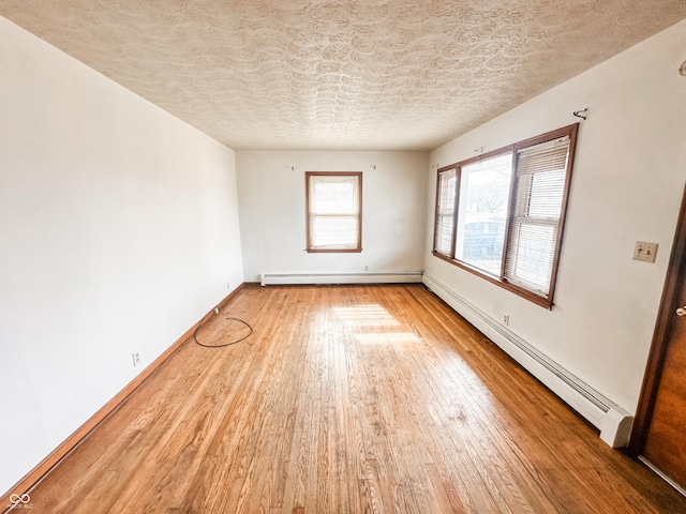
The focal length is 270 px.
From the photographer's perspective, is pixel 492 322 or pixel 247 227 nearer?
pixel 492 322

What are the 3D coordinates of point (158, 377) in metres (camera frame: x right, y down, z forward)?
(-1.61, 1.05, 2.32)

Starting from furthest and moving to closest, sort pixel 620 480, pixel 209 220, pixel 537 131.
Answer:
pixel 209 220
pixel 537 131
pixel 620 480

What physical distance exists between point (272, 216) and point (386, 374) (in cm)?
340

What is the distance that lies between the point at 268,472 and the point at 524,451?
4.92 ft

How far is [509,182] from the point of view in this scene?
2.70 meters

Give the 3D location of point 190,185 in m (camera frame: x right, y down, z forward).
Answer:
(-1.79, -0.83, 3.11)

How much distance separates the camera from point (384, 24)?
1373 millimetres

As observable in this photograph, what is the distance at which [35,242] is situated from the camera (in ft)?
4.67

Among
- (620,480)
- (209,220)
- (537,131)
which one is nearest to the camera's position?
(620,480)

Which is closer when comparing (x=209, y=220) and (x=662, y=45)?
(x=662, y=45)

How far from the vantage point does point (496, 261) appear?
3.01 meters

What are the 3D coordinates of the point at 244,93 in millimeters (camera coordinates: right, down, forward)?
(-823, -1372, 2230)

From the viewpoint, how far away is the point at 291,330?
3.19 metres

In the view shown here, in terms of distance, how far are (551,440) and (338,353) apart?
169cm

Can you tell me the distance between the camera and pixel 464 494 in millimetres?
1353

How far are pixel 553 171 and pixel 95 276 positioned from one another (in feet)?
11.5

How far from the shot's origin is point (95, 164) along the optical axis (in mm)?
1822

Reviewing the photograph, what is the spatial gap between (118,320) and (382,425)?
2.07 metres

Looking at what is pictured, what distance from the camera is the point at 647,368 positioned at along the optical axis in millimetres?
1494

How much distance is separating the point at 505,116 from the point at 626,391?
251cm

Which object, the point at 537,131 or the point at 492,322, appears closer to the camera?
the point at 537,131

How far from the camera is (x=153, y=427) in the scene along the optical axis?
1773mm
